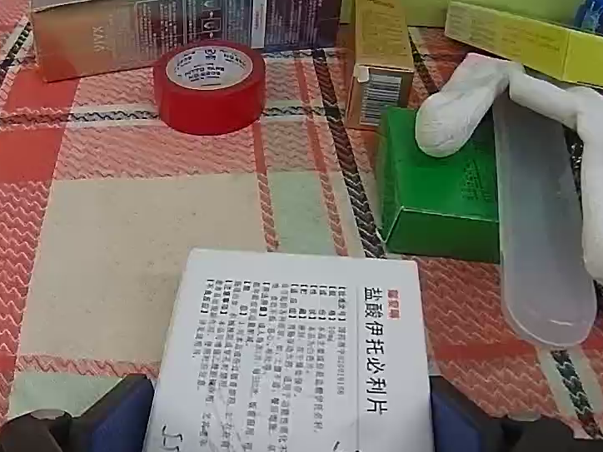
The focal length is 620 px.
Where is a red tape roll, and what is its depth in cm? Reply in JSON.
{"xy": [209, 88], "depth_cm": 23.7}
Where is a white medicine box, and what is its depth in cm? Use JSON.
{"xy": [295, 324], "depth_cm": 15.1}
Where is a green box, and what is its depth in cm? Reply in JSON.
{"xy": [441, 199], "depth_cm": 19.4}
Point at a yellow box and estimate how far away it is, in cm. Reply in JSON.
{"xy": [570, 49], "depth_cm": 20.7}
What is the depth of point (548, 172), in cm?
18.6
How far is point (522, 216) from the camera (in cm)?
17.2
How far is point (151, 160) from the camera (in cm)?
23.4
